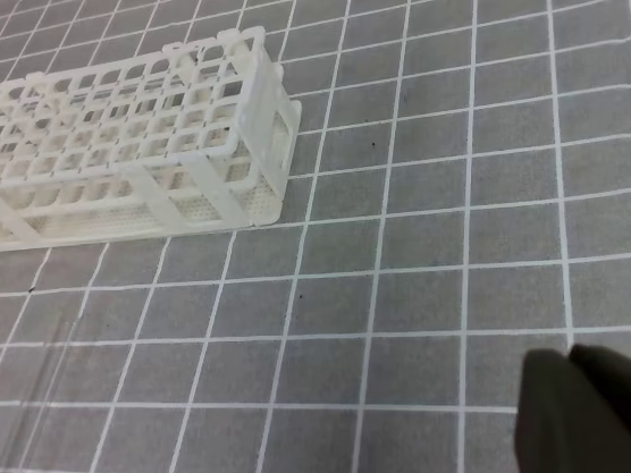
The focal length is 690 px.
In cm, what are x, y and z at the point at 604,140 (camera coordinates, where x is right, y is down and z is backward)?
(15.4, -5.1, -37.4)

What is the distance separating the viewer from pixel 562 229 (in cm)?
34.9

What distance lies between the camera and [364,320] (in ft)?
1.161

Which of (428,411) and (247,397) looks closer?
(428,411)

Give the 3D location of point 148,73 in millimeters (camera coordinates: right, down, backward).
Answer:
(-107, -104, -445)

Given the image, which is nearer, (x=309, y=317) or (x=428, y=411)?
(x=428, y=411)

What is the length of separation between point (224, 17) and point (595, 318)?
1.286 ft

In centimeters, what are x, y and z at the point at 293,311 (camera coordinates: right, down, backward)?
(-1.2, 4.1, -37.2)

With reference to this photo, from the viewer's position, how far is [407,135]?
1.389ft

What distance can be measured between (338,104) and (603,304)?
8.58 inches

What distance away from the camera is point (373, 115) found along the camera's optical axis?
1.455 ft

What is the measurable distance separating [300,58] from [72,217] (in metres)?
0.195

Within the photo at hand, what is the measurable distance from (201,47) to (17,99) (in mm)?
152

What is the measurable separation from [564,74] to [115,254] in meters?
0.297

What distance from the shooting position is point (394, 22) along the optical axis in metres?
0.492

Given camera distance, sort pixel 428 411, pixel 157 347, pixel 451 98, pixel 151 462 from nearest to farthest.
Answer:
pixel 428 411, pixel 151 462, pixel 157 347, pixel 451 98

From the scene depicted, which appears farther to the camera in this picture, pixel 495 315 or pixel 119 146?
pixel 119 146

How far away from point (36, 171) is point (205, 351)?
0.159 m

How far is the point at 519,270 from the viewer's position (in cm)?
34.3

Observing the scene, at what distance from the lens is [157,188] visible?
40.3 cm

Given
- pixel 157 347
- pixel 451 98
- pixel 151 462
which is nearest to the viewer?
pixel 151 462

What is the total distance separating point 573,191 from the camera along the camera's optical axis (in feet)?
1.184

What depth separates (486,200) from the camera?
0.375 meters
